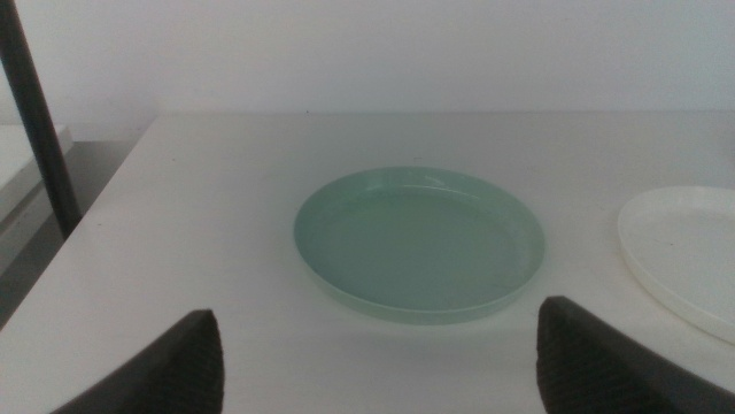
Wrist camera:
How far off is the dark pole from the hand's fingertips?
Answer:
36.3 centimetres.
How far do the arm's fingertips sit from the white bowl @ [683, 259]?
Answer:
36.1 centimetres.
